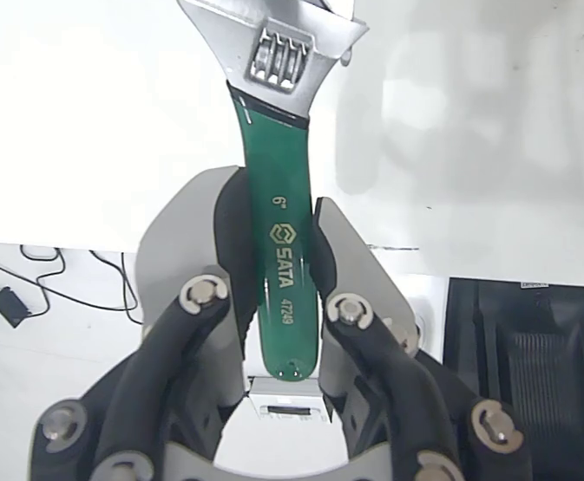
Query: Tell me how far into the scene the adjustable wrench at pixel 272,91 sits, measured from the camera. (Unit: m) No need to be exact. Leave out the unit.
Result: 0.10
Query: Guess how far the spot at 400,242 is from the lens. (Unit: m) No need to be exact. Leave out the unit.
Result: 0.23
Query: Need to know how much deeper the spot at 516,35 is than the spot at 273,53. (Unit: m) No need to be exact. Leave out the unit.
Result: 0.06
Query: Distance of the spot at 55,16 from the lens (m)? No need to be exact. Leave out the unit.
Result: 0.19
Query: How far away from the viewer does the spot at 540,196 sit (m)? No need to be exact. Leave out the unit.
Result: 0.20
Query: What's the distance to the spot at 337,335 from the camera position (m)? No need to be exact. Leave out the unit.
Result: 0.09
